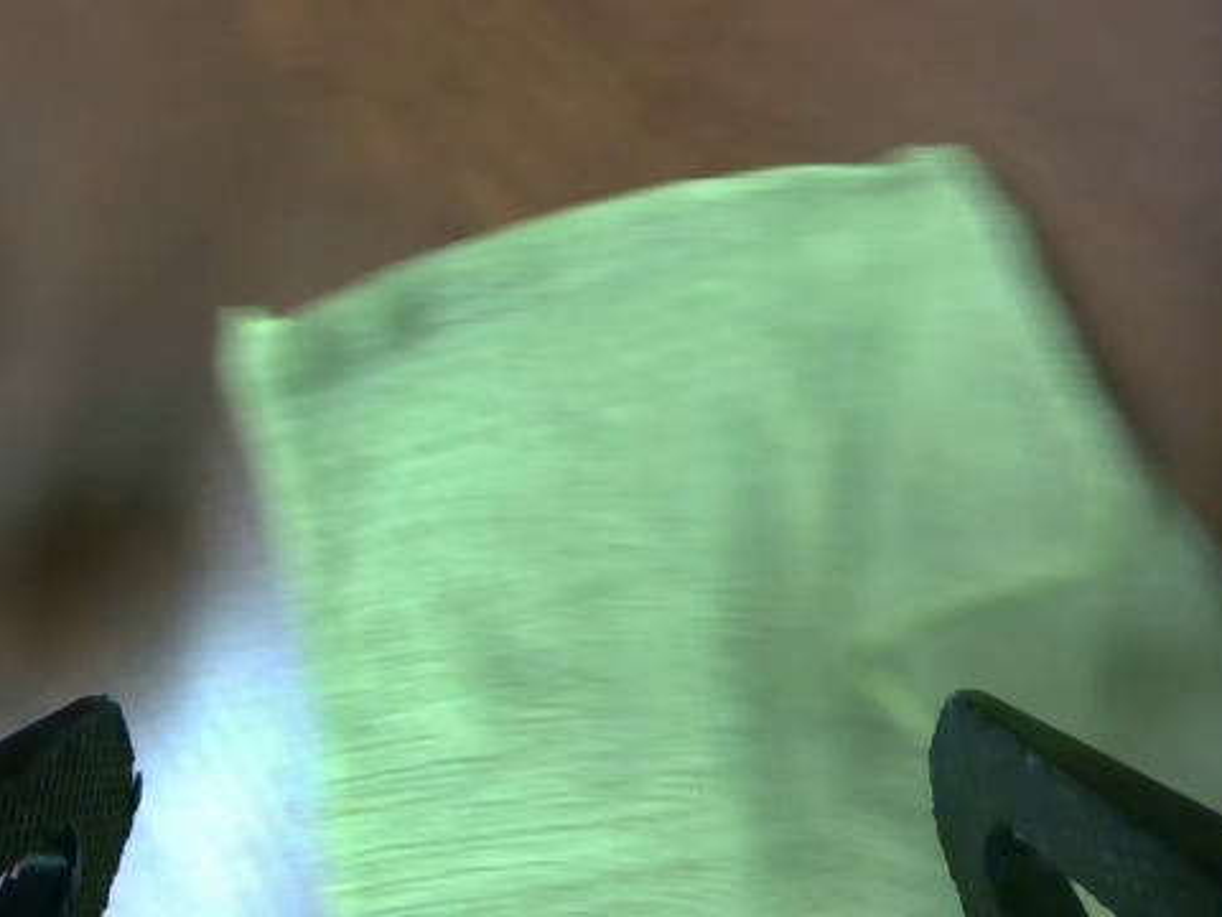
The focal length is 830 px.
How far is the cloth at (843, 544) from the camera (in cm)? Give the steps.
Real size ≈ 22.6 cm
Edge pixels: (301, 630), (1163, 494)
Apparent size = √((1163 - 301)² + (630 - 494)²) = 873 px
Depth = focal length × real size / apparent size = 830 × 22.6 / 873 = 21.5 cm
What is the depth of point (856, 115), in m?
0.236
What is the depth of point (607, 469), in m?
0.227
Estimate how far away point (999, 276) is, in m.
0.219
